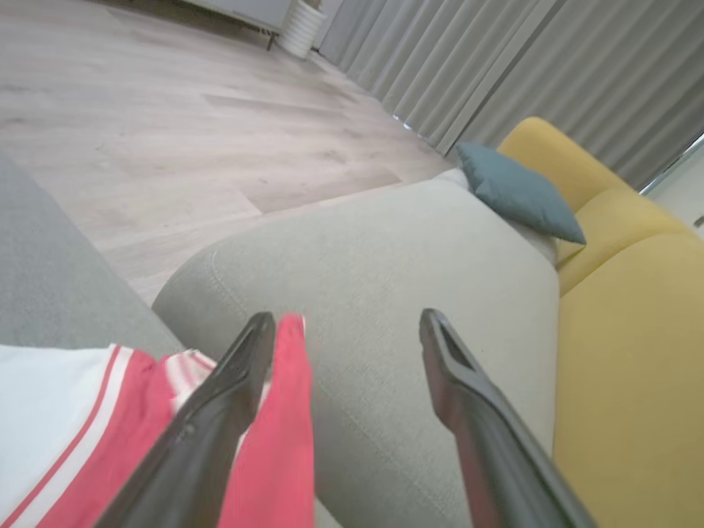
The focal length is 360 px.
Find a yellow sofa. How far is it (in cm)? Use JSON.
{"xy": [678, 367], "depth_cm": 50.3}
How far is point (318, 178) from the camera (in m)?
1.57
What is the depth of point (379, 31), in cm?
319.5
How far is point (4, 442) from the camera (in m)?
0.20
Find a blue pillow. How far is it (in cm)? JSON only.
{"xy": [517, 193], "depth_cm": 128.4}
